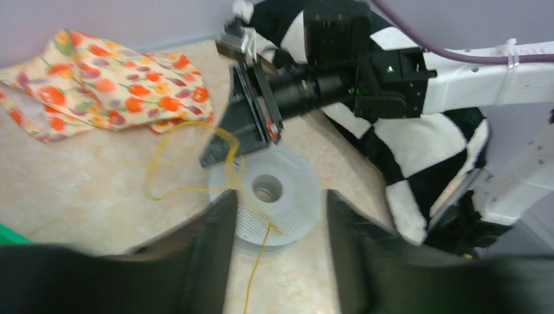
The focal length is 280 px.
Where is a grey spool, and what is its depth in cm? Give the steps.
Location: (281, 186)
Endpoints: (275, 253), (286, 148)
Span in pixels = √((286 − 275)² + (253 − 148)²) = 106 px
Real span ≈ 19.2 cm
Distance from the camera = focal length × real span ÷ span in pixels = 280 × 19.2 ÷ 106 = 50.7 cm
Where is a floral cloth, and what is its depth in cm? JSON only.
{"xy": [93, 84], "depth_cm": 48.9}
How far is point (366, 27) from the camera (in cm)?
28.3
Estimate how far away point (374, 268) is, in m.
0.09
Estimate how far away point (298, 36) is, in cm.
64.9
